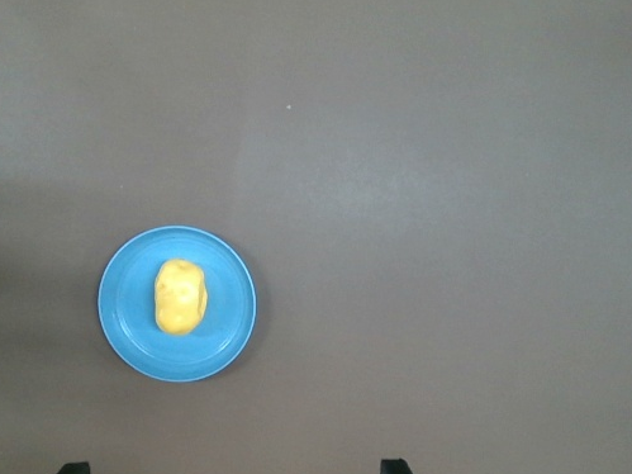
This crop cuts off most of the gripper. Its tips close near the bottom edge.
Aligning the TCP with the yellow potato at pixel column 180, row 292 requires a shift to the left.
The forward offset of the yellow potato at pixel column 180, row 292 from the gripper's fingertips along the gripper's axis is 43 cm.
